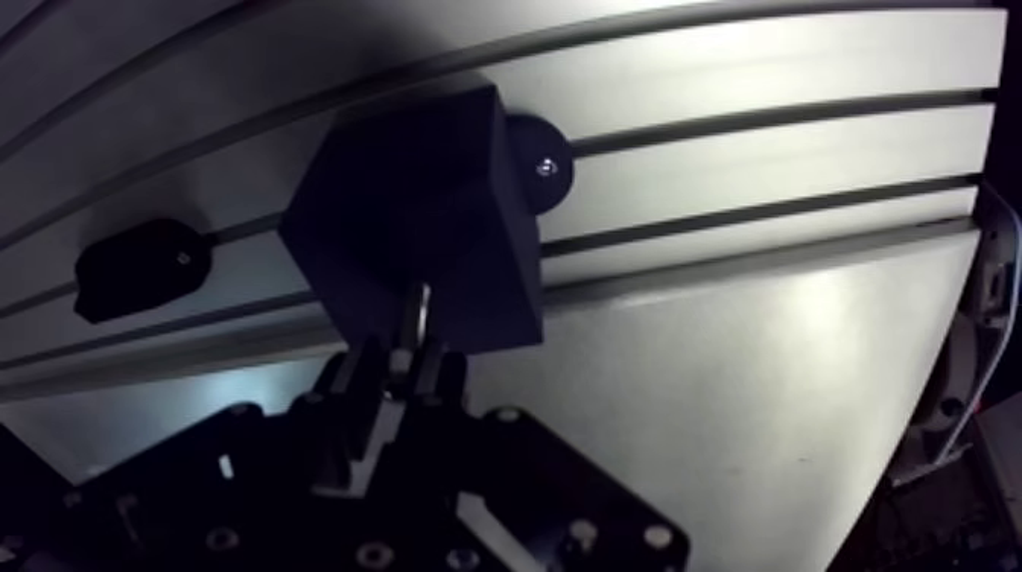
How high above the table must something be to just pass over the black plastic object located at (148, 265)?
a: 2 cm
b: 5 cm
a
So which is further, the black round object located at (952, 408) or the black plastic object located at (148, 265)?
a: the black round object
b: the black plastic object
a
